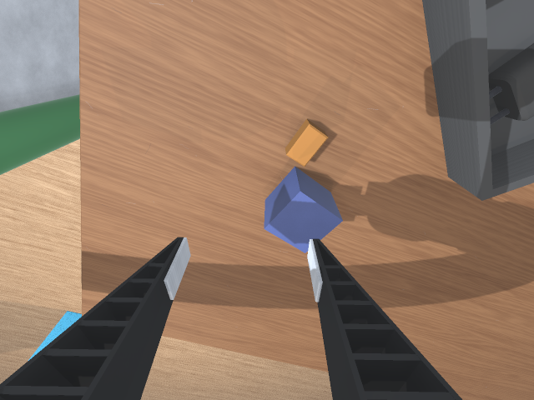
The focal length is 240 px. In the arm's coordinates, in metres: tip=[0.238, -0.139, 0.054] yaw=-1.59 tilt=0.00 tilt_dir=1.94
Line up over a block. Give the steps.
Block: at (300, 210)
Spot straight below the gripper: (257, 168)
Offset right in the picture ≈ 0.034 m
Offset up in the picture ≈ -0.014 m
Picture right, in the arm's axes = (cos(yaw), sin(yaw)) = (cos(-1.59), sin(-1.59)) = (-0.019, -1.000)
Picture up, in the arm's axes = (-sin(yaw), cos(yaw)) = (1.000, -0.019)
Move = offset right × picture right + offset up × picture up = 0.034 × (-0.019, -1.000) + (-0.014) × (1.000, -0.019) = (-0.015, -0.034) m
New position = tip + move = (0.238, -0.139) + (-0.015, -0.034) = (0.223, -0.173) m
Distance to move = √((-0.015)² + (-0.034)²) = 0.037 m
Lined up to begin with (within 0.02 m)? 0.037 ≥ 0.02, so no
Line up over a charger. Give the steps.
Charger: at (514, 87)
Spot straight below the gripper: (257, 168)
Offset right in the picture ≈ 0.164 m
Offset up in the picture ≈ 0.069 m
Picture right, in the arm's axes = (cos(yaw), sin(yaw)) = (cos(-1.59), sin(-1.59)) = (-0.019, -1.000)
Picture up, in the arm's axes = (-sin(yaw), cos(yaw)) = (1.000, -0.019)
Move = offset right × picture right + offset up × picture up = 0.164 × (-0.019, -1.000) + 0.069 × (1.000, -0.019) = (0.066, -0.165) m
New position = tip + move = (0.238, -0.139) + (0.066, -0.165) = (0.304, -0.304) m
Distance to move = √(0.066² + (-0.165)²) = 0.178 m
Lined up to begin with (within 0.02 m)? 0.178 ≥ 0.02, so no
